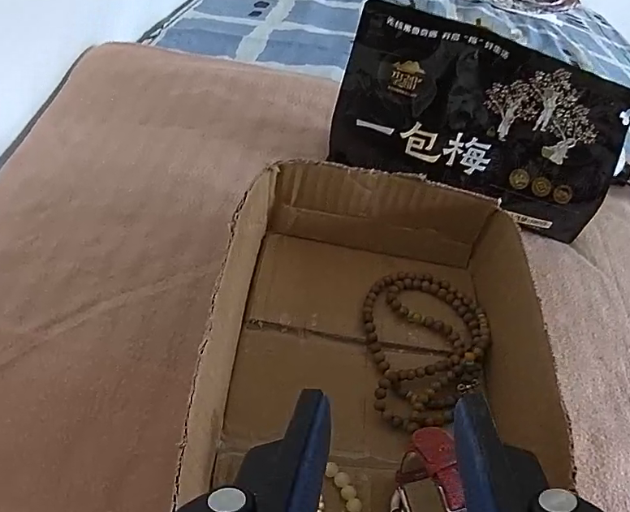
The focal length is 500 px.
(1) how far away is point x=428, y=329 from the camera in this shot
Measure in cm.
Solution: 31.4 centimetres
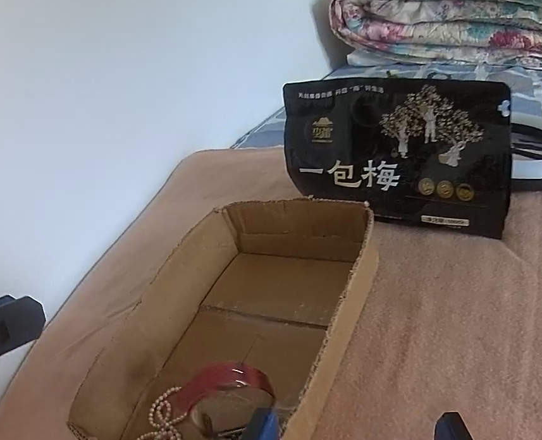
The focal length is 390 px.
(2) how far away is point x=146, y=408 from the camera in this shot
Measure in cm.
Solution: 28.7 centimetres
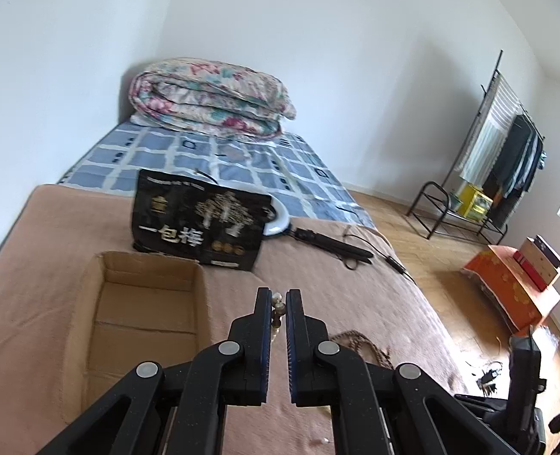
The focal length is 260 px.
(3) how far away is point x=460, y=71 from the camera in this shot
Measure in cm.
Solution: 154.2 centimetres
